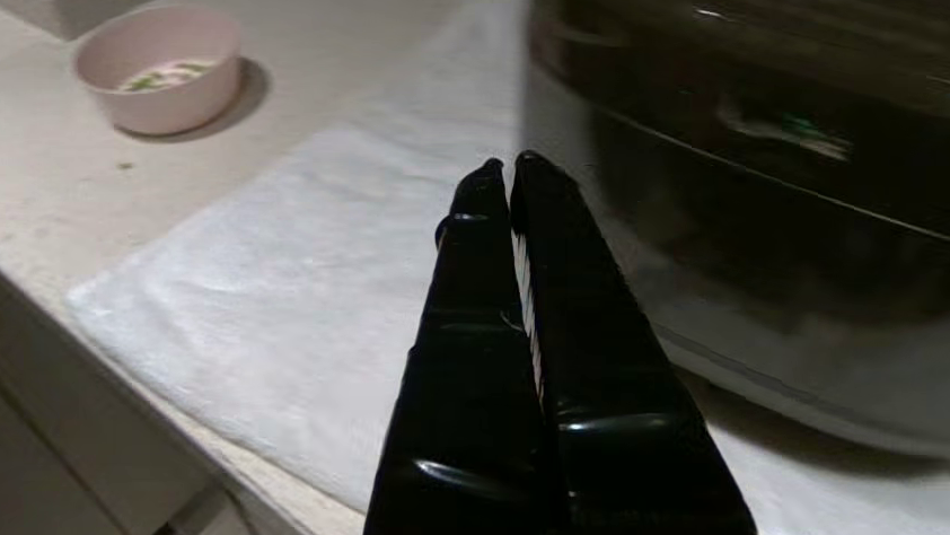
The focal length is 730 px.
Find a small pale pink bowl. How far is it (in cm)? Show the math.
Location: (164, 34)
Edge pixels: (75, 73), (240, 68)
Apparent size = sqrt((240 - 75)^2 + (73 - 68)^2) = 165 px
Physical size: about 12.2 cm
Distance from the camera = focal length * physical size / apparent size = 730 * 12.2 / 165 = 54.0 cm
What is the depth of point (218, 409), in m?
0.357
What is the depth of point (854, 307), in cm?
24.7
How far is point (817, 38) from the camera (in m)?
0.213
